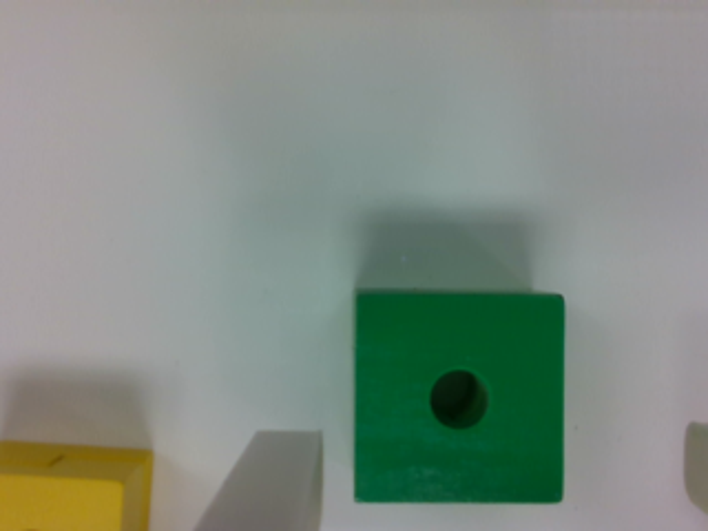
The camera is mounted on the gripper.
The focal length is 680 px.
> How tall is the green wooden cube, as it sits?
I'd say 0.028 meters.
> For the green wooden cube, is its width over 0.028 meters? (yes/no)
yes
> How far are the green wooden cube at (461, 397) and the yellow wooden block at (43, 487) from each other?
It comes to 0.125 meters.
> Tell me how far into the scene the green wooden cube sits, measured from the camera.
Somewhere near 0.216 meters.
